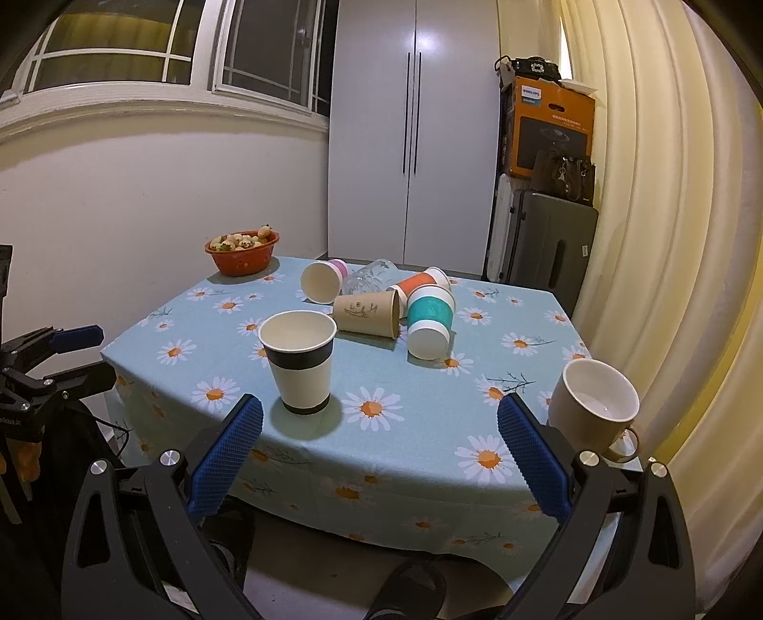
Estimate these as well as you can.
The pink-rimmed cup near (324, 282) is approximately eight centimetres in width.
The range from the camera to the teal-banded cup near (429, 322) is thirty-six centimetres.
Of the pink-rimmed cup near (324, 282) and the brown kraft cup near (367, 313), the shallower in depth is the brown kraft cup.
